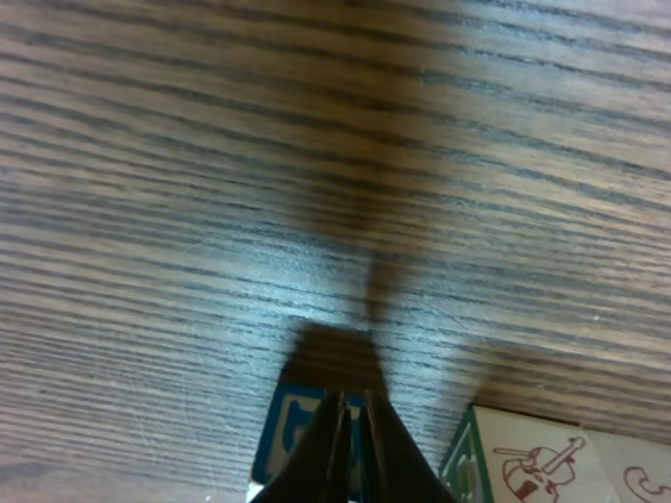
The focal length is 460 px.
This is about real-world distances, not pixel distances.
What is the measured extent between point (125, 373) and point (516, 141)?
11.1 centimetres

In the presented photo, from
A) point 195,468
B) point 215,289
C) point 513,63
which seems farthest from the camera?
point 195,468

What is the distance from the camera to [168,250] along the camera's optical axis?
0.338 feet

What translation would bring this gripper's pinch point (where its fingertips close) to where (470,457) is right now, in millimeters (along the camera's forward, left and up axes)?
(11, -29, -15)

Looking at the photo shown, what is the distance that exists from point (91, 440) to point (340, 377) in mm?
78

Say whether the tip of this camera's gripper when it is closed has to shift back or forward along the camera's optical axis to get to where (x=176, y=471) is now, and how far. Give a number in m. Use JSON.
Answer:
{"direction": "forward", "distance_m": 0.042}

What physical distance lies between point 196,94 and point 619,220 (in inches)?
3.46

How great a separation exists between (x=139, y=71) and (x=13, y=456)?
12.6cm

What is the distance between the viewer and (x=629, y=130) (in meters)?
0.082

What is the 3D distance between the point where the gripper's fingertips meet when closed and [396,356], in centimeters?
2.2

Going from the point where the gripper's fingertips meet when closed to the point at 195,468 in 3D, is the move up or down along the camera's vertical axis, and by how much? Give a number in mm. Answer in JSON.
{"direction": "down", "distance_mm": 30}

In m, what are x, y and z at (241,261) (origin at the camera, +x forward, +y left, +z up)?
(0.103, 0.021, -0.002)

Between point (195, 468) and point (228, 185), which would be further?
point (195, 468)

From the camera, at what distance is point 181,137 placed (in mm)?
91

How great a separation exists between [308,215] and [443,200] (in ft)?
0.093

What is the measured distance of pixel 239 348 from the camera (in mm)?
114

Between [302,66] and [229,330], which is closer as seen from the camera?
[302,66]

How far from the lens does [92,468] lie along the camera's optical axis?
14.0 cm

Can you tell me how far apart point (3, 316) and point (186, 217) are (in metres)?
0.059

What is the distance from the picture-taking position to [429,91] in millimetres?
83

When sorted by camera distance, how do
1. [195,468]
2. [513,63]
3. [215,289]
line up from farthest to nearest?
[195,468] → [215,289] → [513,63]

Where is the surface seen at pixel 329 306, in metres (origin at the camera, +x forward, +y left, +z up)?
(0.106, 0.001, -0.013)

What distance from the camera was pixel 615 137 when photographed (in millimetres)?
83

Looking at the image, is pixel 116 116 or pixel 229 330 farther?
pixel 229 330

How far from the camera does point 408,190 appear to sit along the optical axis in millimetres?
92

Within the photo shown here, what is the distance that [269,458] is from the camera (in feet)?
0.316

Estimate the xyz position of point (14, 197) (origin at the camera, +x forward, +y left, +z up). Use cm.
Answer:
(10.0, 7.0, 1.2)
